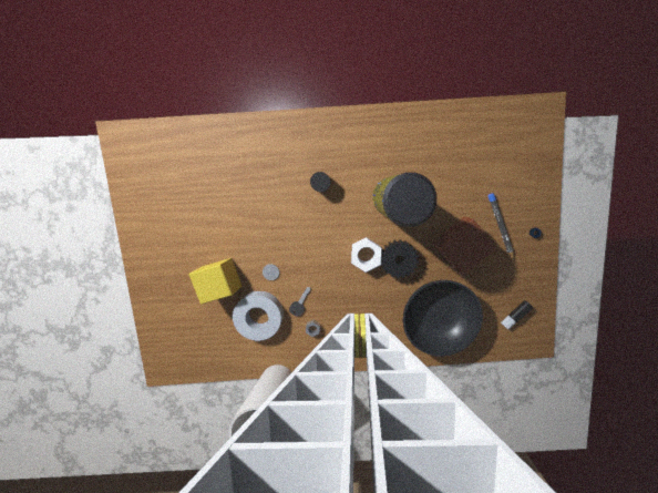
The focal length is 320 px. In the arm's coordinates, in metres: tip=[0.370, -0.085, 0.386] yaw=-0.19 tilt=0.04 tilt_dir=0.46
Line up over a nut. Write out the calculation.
Nut: pixel (370, 263)
Going straight down, the gripper lands at: (351, 237)
Offset right in the picture ≈ 0.025 m
Offset up in the picture ≈ -0.033 m
Picture right, in the arm's axes = (cos(yaw), sin(yaw)) = (cos(-0.19), sin(-0.19)) = (0.982, -0.189)
Picture up, in the arm's axes = (-sin(yaw), cos(yaw)) = (0.189, 0.982)
Move = offset right × picture right + offset up × picture up = 0.025 × (0.982, -0.189) + (-0.033) × (0.189, 0.982) = (0.018, -0.037) m
Target = tip + move = (0.370, -0.085) + (0.018, -0.037) = (0.388, -0.122) m
Distance to move = √(0.018² + (-0.037)²) = 0.041 m
Lined up to begin with (within 0.02 m)? 0.041 ≥ 0.02, so no
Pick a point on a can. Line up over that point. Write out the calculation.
Can: pixel (405, 198)
Going straight down, the gripper lands at: (351, 237)
Offset right in the picture ≈ 0.052 m
Offset up in the picture ≈ 0.056 m
Picture right, in the arm's axes = (cos(yaw), sin(yaw)) = (cos(-0.19), sin(-0.19)) = (0.982, -0.189)
Picture up, in the arm's axes = (-sin(yaw), cos(yaw)) = (0.189, 0.982)
Move = offset right × picture right + offset up × picture up = 0.052 × (0.982, -0.189) + 0.056 × (0.189, 0.982) = (0.062, 0.045) m
Target = tip + move = (0.370, -0.085) + (0.062, 0.045) = (0.432, -0.040) m
Distance to move = √(0.062² + 0.045²) = 0.077 m
Lined up to begin with (within 0.02 m)? 0.077 ≥ 0.02, so no
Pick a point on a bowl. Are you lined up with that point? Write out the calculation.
Bowl: pixel (442, 318)
Going straight down, the gripper lands at: (351, 237)
Offset right in the picture ≈ 0.129 m
Offset up in the picture ≈ -0.122 m
Picture right, in the arm's axes = (cos(yaw), sin(yaw)) = (cos(-0.19), sin(-0.19)) = (0.982, -0.189)
Picture up, in the arm's axes = (-sin(yaw), cos(yaw)) = (0.189, 0.982)
Move = offset right × picture right + offset up × picture up = 0.129 × (0.982, -0.189) + (-0.122) × (0.189, 0.982) = (0.104, -0.144) m
Target = tip + move = (0.370, -0.085) + (0.104, -0.144) = (0.474, -0.229) m
Distance to move = √(0.104² + (-0.144)²) = 0.178 m
Lined up (within 0.02 m)? 0.178 ≥ 0.02, so no
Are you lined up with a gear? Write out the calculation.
Gear: pixel (402, 265)
Going straight down, the gripper lands at: (351, 237)
Offset right in the picture ≈ 0.068 m
Offset up in the picture ≈ -0.037 m
Picture right, in the arm's axes = (cos(yaw), sin(yaw)) = (cos(-0.19), sin(-0.19)) = (0.982, -0.189)
Picture up, in the arm's axes = (-sin(yaw), cos(yaw)) = (0.189, 0.982)
Move = offset right × picture right + offset up × picture up = 0.068 × (0.982, -0.189) + (-0.037) × (0.189, 0.982) = (0.060, -0.049) m
Target = tip + move = (0.370, -0.085) + (0.060, -0.049) = (0.430, -0.134) m
Distance to move = √(0.060² + (-0.049)²) = 0.077 m
Lined up (within 0.02 m)? 0.077 ≥ 0.02, so no
